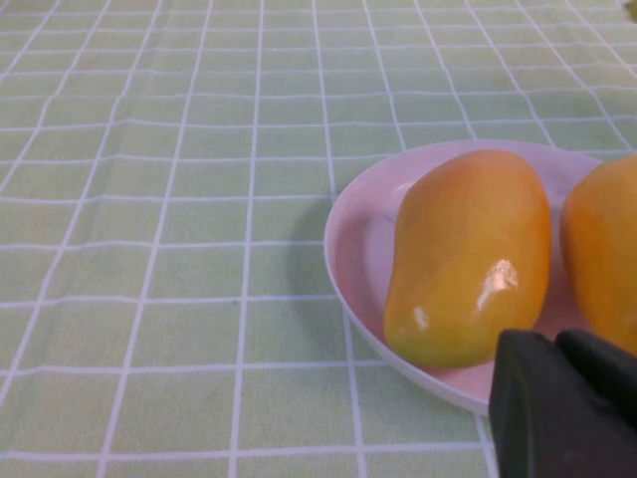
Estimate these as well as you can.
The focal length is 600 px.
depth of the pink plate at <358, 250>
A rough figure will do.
12in
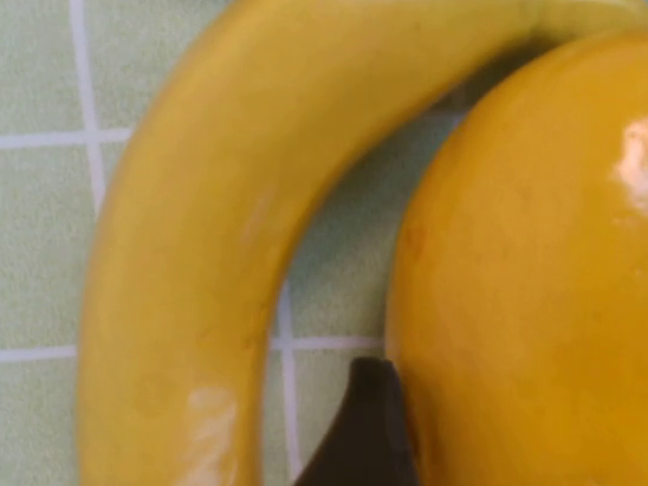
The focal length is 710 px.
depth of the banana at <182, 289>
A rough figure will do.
5in
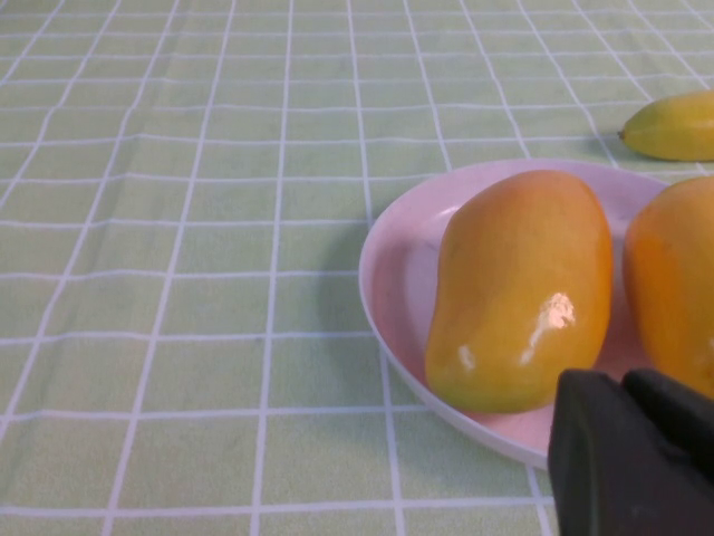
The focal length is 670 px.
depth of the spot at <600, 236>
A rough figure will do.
10in
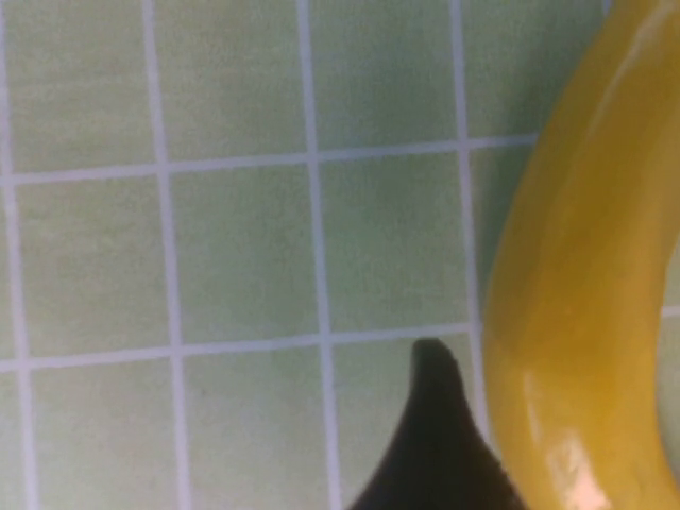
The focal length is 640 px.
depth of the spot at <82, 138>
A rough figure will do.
7in
